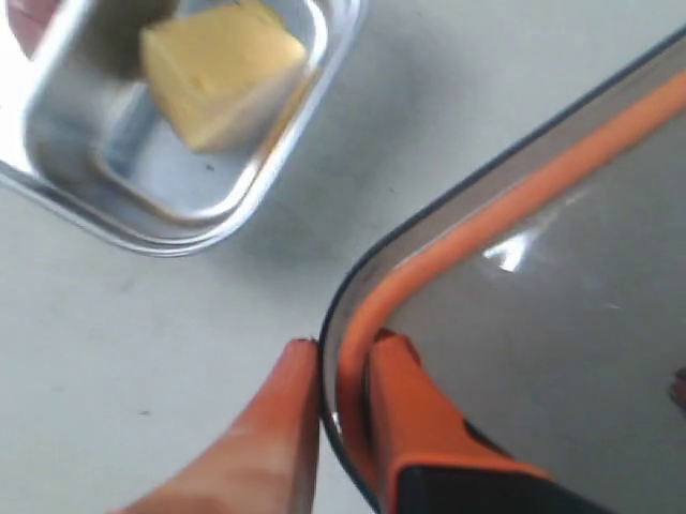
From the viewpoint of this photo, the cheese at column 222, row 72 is 206mm away.
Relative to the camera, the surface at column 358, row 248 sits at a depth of 256mm.
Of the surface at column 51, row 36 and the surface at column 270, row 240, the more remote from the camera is the surface at column 270, row 240.
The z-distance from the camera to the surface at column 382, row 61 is 253mm.
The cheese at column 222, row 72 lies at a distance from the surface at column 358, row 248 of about 102mm.
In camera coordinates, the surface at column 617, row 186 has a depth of 134mm.
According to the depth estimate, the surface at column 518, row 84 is 260mm from the camera.
